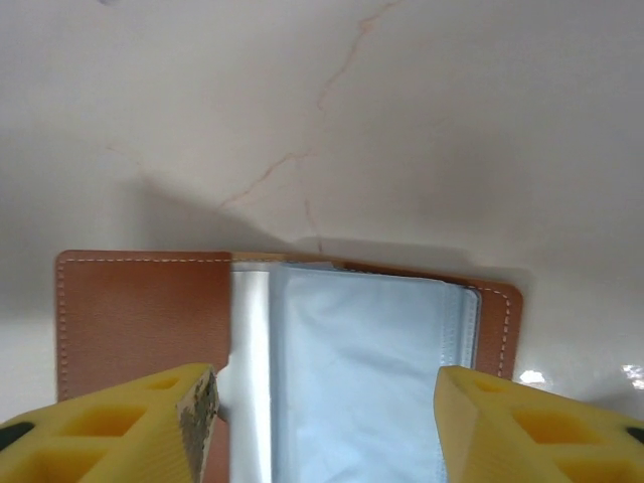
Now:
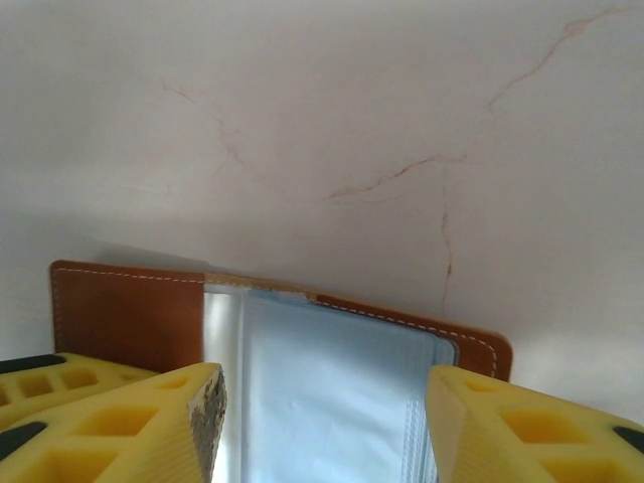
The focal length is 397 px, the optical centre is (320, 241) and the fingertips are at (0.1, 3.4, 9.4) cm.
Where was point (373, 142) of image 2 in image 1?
[241, 154]
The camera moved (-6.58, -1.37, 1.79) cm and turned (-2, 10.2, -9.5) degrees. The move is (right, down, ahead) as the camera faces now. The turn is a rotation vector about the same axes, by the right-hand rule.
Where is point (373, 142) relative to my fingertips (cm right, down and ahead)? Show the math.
In image 1: (241, 154)
Lens distortion: small
Without the rotation = (241, 154) rotated by (2, -10.2, 9.5) degrees = (181, 116)
Disparity in x = 181 - 373 = -192 px
Pixels from centre = 181 - 320 = -139 px
Depth = (focal length * move right - pixels from centre * move ahead) / disparity = (397 * (-6.58) - (-139) * 1.79) / (-192) = (-2612.26 - (-248.81)) / (-192) = -2363.45 / (-192) = 12.3 cm
Right of the camera = (x - centre x) * depth / focal length = (373 - 320) * 12.3 / 397 = 1.6 cm
Down from the camera = (y - centre y) * depth / focal length = (142 - 241) * 12.3 / 397 = -3.1 cm
Offset = (right, down, depth) - fingertips = (1.6, -3.1, 12.3) - (0.1, 3.4, 9.4) = (1.5, -6.5, 2.9) cm
Would closing now pinch that exact spot? no
